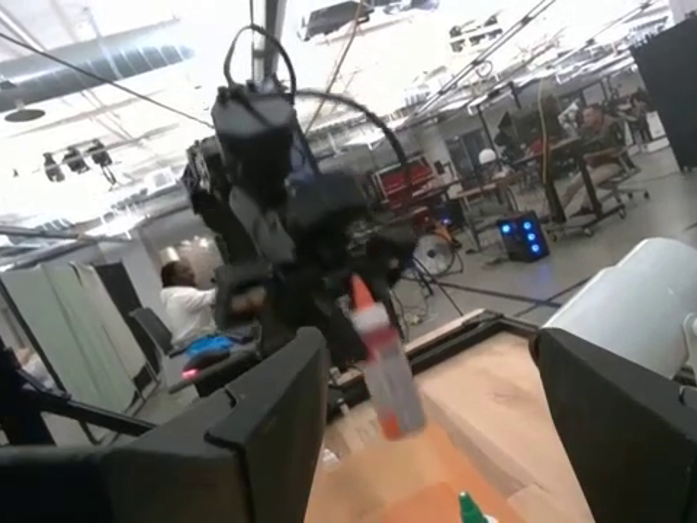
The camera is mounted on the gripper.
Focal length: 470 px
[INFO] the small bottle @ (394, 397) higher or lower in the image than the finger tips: lower
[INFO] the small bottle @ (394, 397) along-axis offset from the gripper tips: 190 mm
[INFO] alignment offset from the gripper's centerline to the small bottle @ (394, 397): left by 9 mm, down by 154 mm
